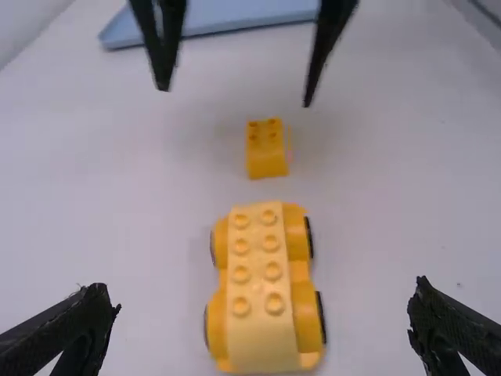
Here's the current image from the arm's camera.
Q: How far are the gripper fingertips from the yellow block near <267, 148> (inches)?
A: approx. 6.2 inches
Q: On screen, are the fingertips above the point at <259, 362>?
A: yes
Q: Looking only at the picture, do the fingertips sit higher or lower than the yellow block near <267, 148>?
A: lower
